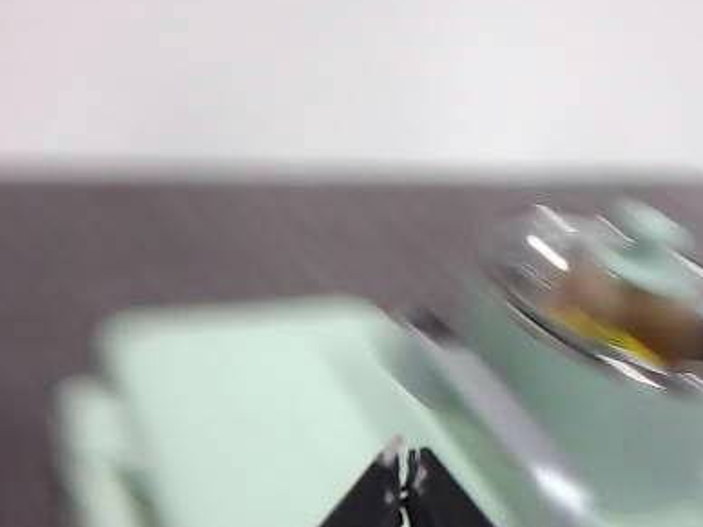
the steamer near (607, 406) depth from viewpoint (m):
0.38
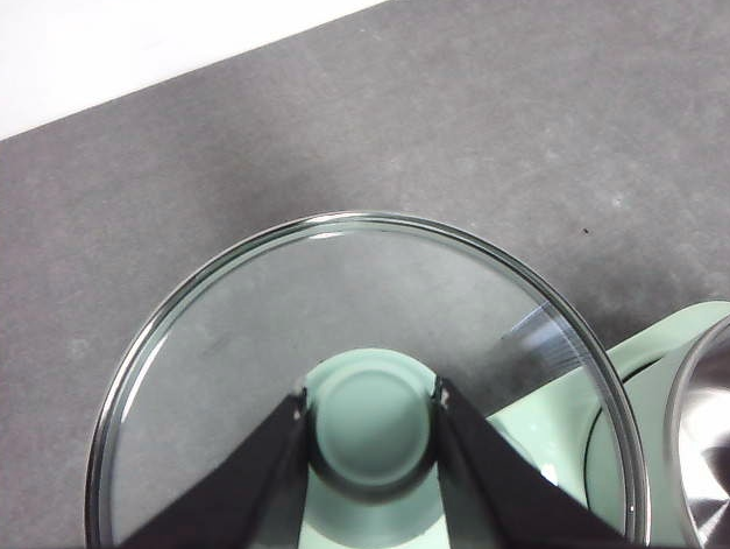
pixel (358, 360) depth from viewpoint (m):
0.12
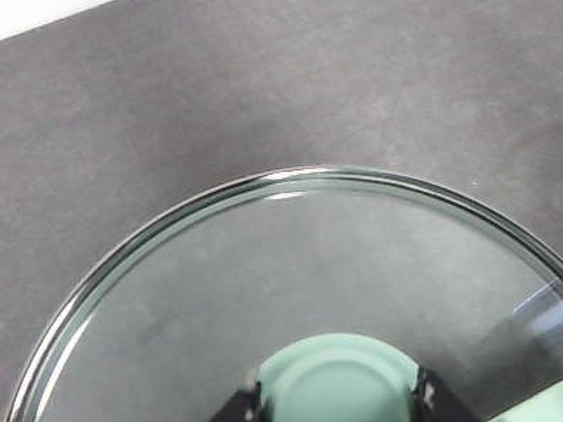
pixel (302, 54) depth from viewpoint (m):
0.45
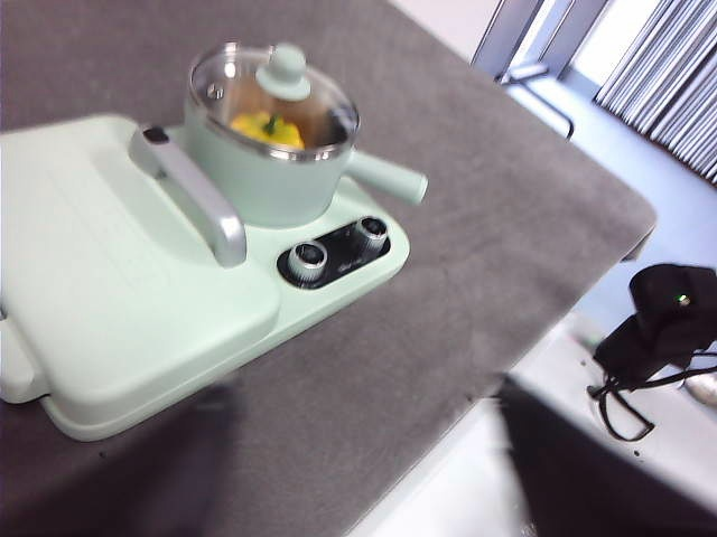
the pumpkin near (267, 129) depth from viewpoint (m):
0.45
